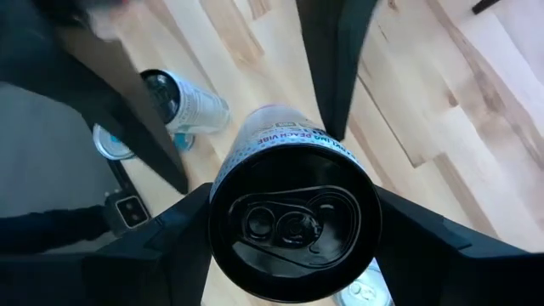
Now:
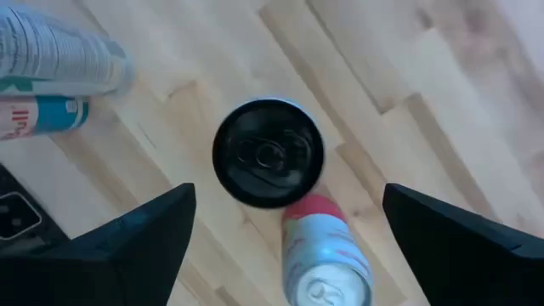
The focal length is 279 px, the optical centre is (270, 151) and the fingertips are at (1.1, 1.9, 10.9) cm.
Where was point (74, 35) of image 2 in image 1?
[210, 97]
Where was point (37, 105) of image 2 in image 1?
[174, 136]
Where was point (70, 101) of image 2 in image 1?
[187, 134]
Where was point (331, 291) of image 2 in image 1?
[366, 289]
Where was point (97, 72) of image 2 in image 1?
[216, 120]
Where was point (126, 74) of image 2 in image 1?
[227, 120]
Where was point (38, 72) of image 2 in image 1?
[196, 121]
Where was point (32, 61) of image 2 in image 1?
[196, 115]
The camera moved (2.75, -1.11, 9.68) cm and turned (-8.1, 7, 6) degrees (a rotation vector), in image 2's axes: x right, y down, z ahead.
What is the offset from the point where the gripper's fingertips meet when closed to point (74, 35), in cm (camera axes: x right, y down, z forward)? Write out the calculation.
In image 1: (210, 97)
Lens distortion: small
With the camera's turn undone = (210, 97) rotated by (8.1, -7, -6) degrees = (162, 61)
Parallax in x = 162 - 74 = 88 px
Pixels from centre = 162 - 270 = -108 px
Depth = (focal length * move right - pixels from centre * move ahead) / parallax = (279 * 2.75 - (-108) * 9.68) / 88 = (767.25 - (-1045.44)) / 88 = 1812.69 / 88 = 20.6 cm
Right of the camera ~ -14.7 cm
Down from the camera ~ -8.8 cm
Offset = (right, down, depth) - fingertips = (-14.7, -8.8, 20.6) - (1.1, 1.9, 10.9) = (-15.8, -10.7, 9.7) cm
Between the fingers? no
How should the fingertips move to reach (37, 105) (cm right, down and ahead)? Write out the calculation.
In image 1: (174, 136)
Lens distortion: small
With the camera's turn undone = (174, 136) rotated by (8.1, -7, -6) degrees = (129, 107)
Parallax in x = 129 - 37 = 92 px
Pixels from centre = 129 - 270 = -141 px
Depth = (focal length * move right - pixels from centre * move ahead) / parallax = (279 * 2.75 - (-141) * 9.68) / 92 = (767.25 - (-1364.88)) / 92 = 2132.13 / 92 = 23.2 cm
Right of the camera ~ -19.7 cm
Down from the camera ~ -3.9 cm
Offset = (right, down, depth) - fingertips = (-19.7, -3.9, 23.2) - (1.1, 1.9, 10.9) = (-20.8, -5.8, 12.3) cm
Between the fingers? no
